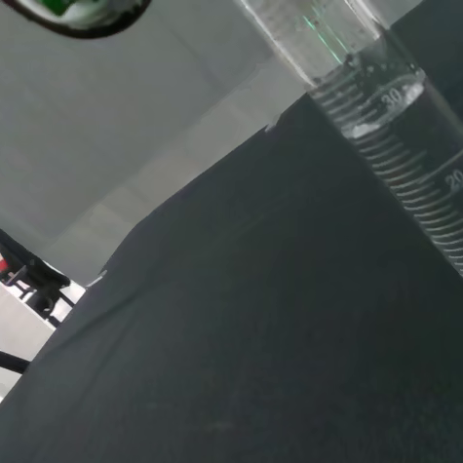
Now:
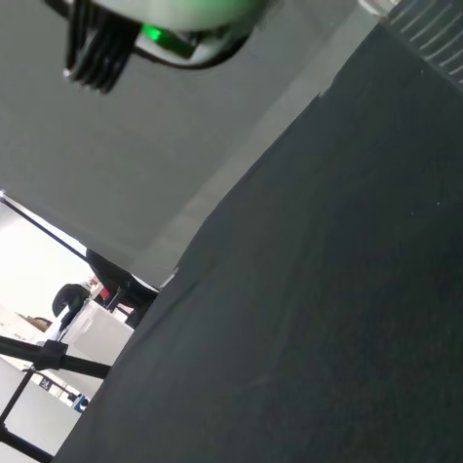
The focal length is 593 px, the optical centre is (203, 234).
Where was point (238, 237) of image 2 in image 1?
[178, 260]
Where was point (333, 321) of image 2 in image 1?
[289, 386]
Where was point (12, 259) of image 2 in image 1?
out of view
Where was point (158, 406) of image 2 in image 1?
[96, 424]
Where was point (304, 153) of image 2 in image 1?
[250, 191]
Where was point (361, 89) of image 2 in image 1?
[309, 143]
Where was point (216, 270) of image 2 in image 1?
[155, 290]
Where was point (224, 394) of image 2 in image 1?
[175, 430]
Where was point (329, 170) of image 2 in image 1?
[279, 222]
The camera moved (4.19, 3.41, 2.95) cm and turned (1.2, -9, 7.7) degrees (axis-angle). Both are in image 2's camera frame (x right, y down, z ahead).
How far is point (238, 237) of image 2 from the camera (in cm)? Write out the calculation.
Same point in image 1: (178, 260)
Lens distortion: small
Corrected for the turn = (178, 260) rotated by (-1.2, 9, -7.7) degrees = (276, 269)
Parallax in x = 276 - 238 = 38 px
Pixels from centre = 276 - 203 = 73 px
Depth = (focal length * move right - pixels from centre * move ahead) / parallax = (593 * 4.19 - 73 * 2.95) / 38 = (2484.67 - 215.35) / 38 = 2269.32 / 38 = 59.7 cm
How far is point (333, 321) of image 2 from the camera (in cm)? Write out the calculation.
Same point in image 1: (289, 386)
Lens distortion: small
Corrected for the turn = (289, 386) rotated by (-1.2, 9, -7.7) degrees = (409, 386)
Parallax in x = 409 - 333 = 76 px
Pixels from centre = 409 - 203 = 206 px
Depth = (focal length * move right - pixels from centre * move ahead) / parallax = (593 * 4.19 - 206 * 2.95) / 76 = (2484.67 - 607.7) / 76 = 1876.97 / 76 = 24.7 cm
